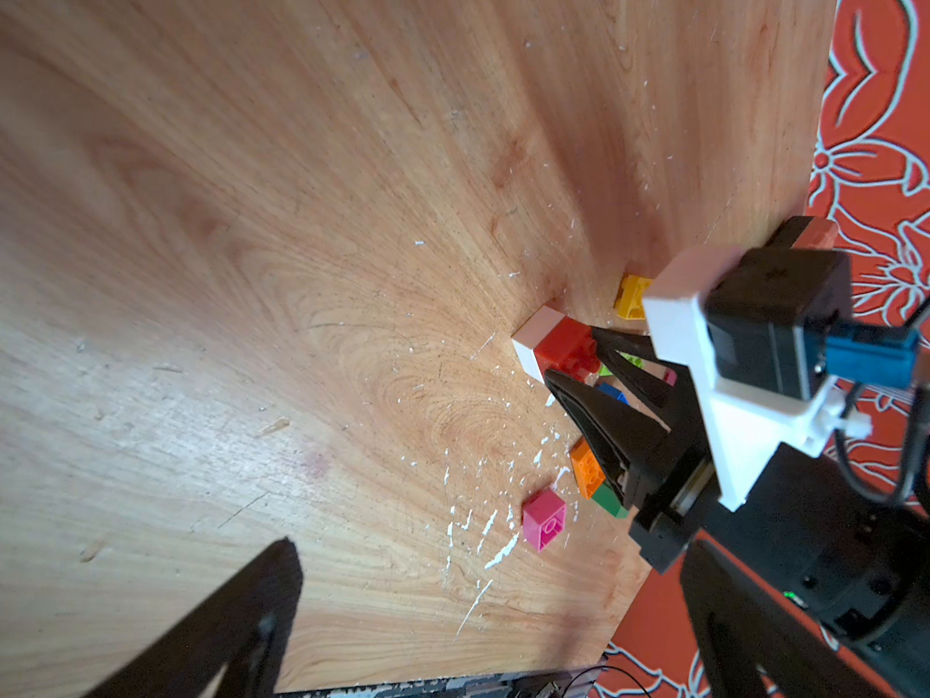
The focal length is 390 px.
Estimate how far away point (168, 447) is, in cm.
14.2
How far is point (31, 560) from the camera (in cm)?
12.7
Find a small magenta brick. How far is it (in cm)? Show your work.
Position in the image: (542, 512)
Endpoints: (525, 534), (562, 500)
Apparent span = sqrt((562 - 525)^2 + (534 - 500)^2) = 50 px
Actual span ≈ 4.1 cm
Distance = focal length * actual span / apparent span = 390 * 4.1 / 50 = 32.0 cm
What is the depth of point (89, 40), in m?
0.099
